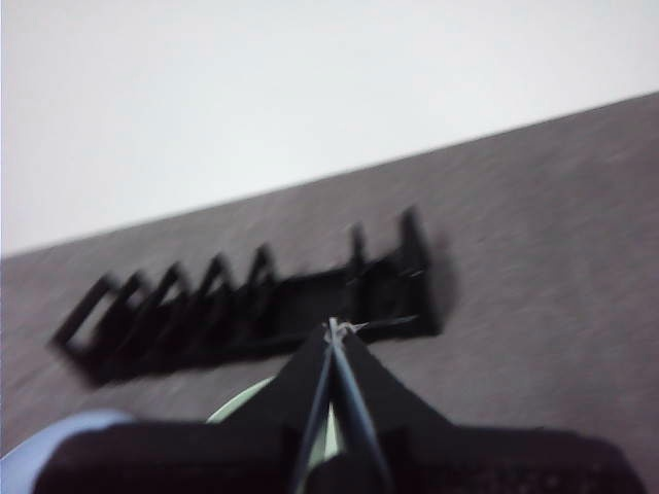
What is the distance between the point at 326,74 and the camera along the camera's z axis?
729 mm

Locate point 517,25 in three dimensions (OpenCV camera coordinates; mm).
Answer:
(257, -316, 667)

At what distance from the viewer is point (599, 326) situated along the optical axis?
1.284ft

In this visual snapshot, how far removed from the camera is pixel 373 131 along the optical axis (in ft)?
2.531

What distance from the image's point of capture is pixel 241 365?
1.601 feet

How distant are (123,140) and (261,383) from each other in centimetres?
58.1

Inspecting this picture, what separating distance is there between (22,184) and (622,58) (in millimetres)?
1052

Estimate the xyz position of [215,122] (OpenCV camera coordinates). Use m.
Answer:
(-0.207, -0.208, 0.788)

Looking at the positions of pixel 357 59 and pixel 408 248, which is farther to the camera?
pixel 357 59

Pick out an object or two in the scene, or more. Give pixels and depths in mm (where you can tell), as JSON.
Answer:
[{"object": "green plate", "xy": [234, 406]}, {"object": "rack", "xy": [258, 303], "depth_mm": 513}]

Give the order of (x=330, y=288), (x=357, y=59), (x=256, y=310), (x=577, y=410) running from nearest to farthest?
(x=577, y=410), (x=256, y=310), (x=330, y=288), (x=357, y=59)

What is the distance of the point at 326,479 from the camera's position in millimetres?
83

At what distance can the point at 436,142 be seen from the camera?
2.537 ft

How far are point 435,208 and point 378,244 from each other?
97mm

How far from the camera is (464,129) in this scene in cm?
75.6

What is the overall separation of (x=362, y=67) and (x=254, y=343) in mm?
464

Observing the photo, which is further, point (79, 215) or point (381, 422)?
point (79, 215)

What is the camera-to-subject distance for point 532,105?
2.377 ft
